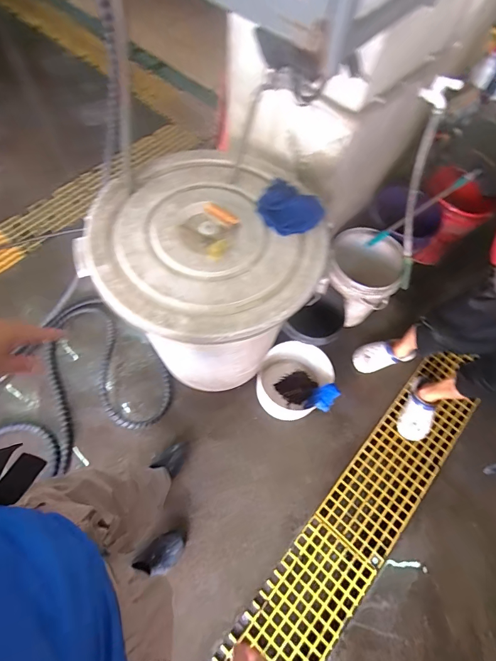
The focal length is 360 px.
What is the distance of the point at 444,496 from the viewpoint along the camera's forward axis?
1471 millimetres

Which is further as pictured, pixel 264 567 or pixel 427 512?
pixel 427 512

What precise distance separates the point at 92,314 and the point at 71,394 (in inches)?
15.40

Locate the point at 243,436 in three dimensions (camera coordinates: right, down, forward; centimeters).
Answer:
(-1.9, 43.5, 146.4)

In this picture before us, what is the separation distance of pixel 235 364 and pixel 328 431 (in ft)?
1.851

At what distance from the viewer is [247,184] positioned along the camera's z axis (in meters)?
1.065

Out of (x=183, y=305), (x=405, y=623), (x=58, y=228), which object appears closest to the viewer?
(x=183, y=305)

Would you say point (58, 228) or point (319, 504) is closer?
point (319, 504)

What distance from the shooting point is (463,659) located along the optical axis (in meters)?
1.199

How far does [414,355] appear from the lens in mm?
1618

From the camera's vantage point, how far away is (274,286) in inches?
35.16

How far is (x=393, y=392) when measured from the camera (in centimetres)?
157.3

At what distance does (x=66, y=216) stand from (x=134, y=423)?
4.469 ft

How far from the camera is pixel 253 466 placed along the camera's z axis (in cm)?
142.2

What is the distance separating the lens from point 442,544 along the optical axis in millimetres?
1396

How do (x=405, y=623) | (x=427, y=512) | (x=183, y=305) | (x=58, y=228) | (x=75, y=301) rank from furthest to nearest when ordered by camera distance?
(x=58, y=228)
(x=75, y=301)
(x=427, y=512)
(x=405, y=623)
(x=183, y=305)

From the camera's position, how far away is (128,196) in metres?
1.037

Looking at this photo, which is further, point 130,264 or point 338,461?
point 338,461

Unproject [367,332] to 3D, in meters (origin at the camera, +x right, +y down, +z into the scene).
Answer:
(0.631, 0.012, 1.877)

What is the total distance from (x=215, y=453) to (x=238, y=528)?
11.11 inches

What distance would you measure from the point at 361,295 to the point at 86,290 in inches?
49.41

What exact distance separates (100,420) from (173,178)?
980 mm

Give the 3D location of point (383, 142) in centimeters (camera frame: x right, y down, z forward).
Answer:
(44.3, -61.6, 116.6)
